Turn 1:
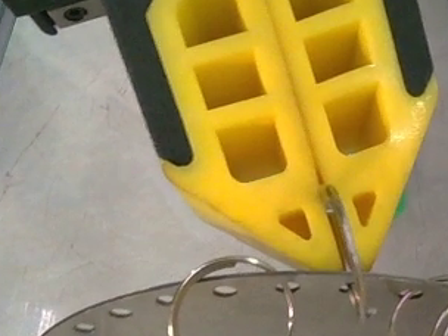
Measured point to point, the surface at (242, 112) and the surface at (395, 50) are 29 mm apart.
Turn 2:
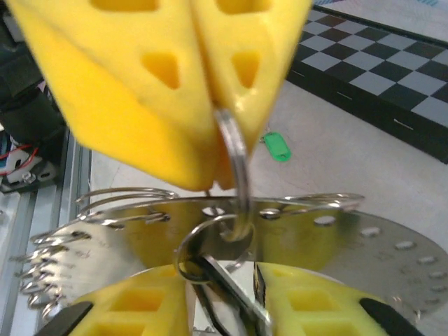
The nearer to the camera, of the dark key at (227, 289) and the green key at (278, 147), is the dark key.
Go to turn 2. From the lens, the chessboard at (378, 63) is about 370 mm away.
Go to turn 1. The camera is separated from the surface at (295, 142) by 100 mm.
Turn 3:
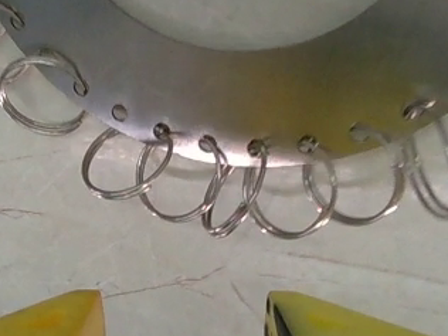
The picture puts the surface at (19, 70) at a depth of 139 mm.
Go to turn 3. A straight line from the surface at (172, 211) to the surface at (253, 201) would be 22 mm long.
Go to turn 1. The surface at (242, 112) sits 99 mm from the camera.
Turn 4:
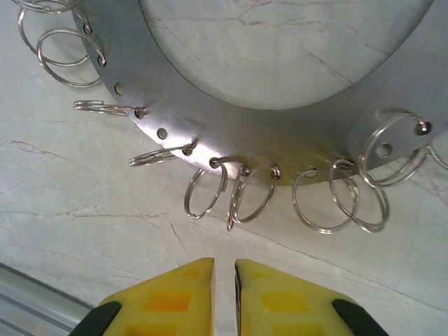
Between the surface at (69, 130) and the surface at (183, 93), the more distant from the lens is the surface at (69, 130).
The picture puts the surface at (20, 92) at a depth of 119 mm.
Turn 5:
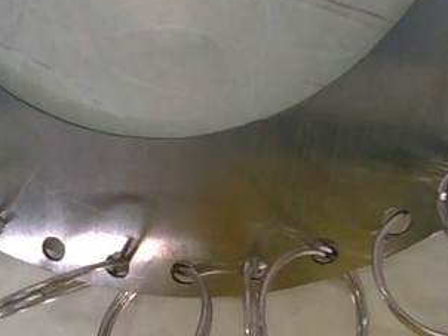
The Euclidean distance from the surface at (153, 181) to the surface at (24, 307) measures 37 mm.
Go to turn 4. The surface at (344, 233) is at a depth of 101 mm.
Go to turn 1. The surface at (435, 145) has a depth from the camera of 321 mm.
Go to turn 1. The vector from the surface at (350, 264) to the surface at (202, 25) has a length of 49 mm.
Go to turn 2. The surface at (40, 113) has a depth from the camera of 337 mm.
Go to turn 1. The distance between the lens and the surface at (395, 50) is 99 mm.
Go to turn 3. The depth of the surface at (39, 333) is 76 mm.
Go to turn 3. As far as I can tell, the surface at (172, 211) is 146 mm from the camera.
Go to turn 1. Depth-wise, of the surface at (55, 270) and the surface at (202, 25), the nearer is the surface at (202, 25).
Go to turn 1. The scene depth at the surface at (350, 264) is 100 mm.
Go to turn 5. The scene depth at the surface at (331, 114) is 85 mm.
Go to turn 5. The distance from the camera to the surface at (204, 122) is 90 mm.
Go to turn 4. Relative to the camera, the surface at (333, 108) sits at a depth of 86 mm.
